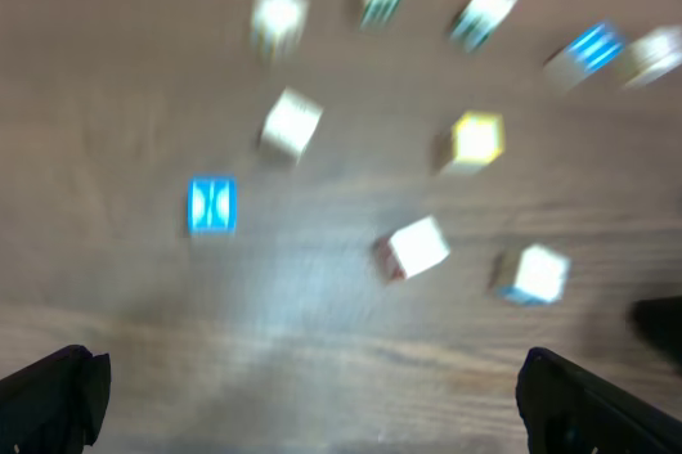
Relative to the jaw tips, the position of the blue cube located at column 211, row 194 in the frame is higher.
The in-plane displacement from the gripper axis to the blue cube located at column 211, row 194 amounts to 5.6 centimeters left and 3.2 centimeters down.
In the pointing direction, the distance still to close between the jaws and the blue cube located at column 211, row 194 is 18.5 centimeters.
